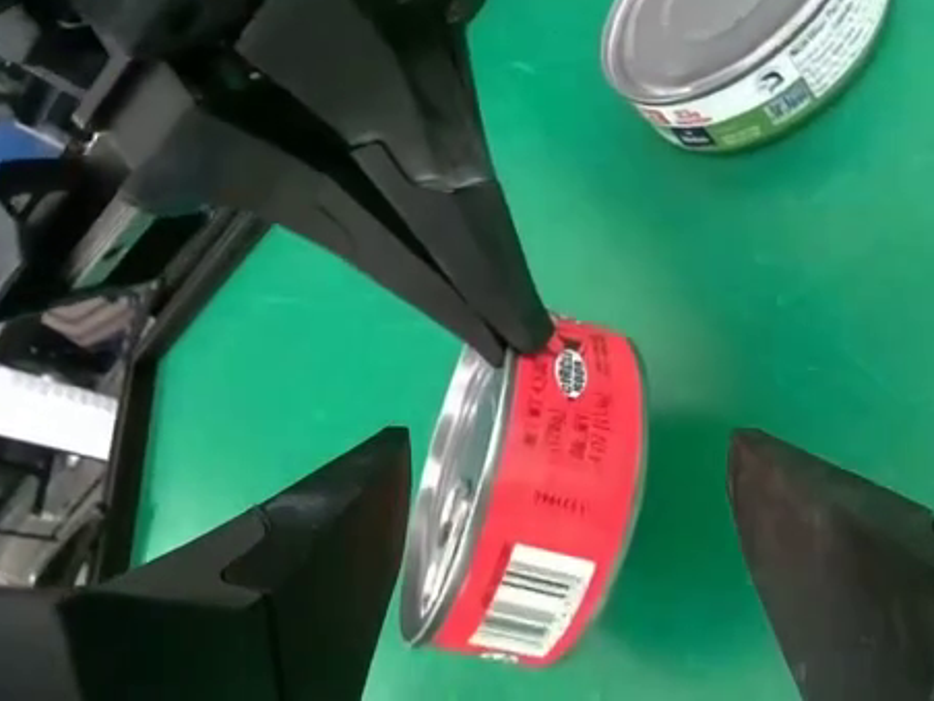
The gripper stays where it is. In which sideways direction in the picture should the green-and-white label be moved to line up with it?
left
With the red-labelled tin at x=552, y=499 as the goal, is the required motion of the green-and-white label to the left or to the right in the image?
left
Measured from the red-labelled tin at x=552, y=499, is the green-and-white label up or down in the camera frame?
up
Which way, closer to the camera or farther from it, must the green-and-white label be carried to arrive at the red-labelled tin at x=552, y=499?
closer
